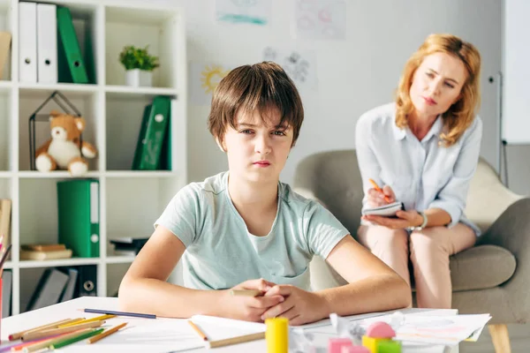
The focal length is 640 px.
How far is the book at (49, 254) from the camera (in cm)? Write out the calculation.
Edges: (19, 255), (72, 254)
True size parallel to the image plane ~ 19.8 cm
Apparent size = sqrt((72 - 19)**2 + (255 - 254)**2) = 53 px
Depth = focal length * true size / apparent size = 640 * 19.8 / 53 = 239.1 cm
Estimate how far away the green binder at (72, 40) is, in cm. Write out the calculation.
Edges: (59, 5), (80, 83)
True size parallel to the image plane ~ 31.2 cm
Apparent size = sqrt((80 - 59)**2 + (83 - 5)**2) = 81 px
Depth = focal length * true size / apparent size = 640 * 31.2 / 81 = 246.5 cm
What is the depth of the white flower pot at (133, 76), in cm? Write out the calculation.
Edges: (133, 69), (133, 87)
True size parallel to the image plane ~ 7.4 cm
Apparent size = 87 - 69 = 18 px
Depth = focal length * true size / apparent size = 640 * 7.4 / 18 = 263.1 cm
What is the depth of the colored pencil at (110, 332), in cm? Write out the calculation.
Edges: (88, 342), (127, 323)
True size parallel to the image plane ~ 5.8 cm
Apparent size = sqrt((127 - 88)**2 + (342 - 323)**2) = 43 px
Depth = focal length * true size / apparent size = 640 * 5.8 / 43 = 86.3 cm
